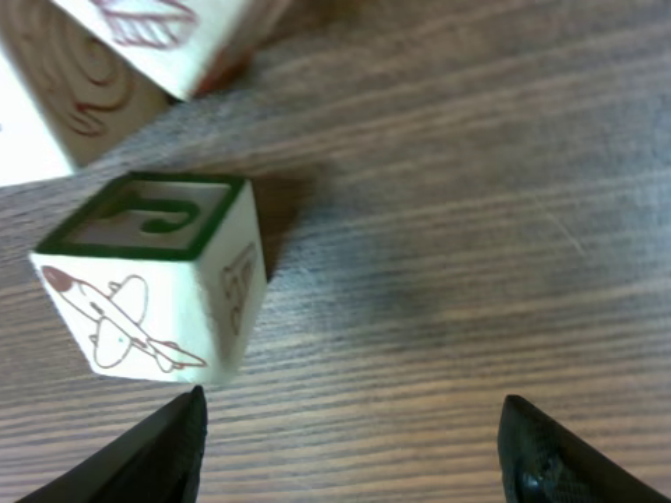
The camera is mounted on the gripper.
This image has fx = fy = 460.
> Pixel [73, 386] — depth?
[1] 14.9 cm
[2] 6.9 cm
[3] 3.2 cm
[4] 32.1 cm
1
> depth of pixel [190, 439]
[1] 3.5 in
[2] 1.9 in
1
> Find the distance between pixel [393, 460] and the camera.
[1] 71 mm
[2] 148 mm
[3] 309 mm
2
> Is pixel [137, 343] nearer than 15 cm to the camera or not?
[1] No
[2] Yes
2
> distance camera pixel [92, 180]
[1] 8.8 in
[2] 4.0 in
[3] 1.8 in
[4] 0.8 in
2
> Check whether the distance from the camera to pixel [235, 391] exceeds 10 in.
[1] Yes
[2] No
2
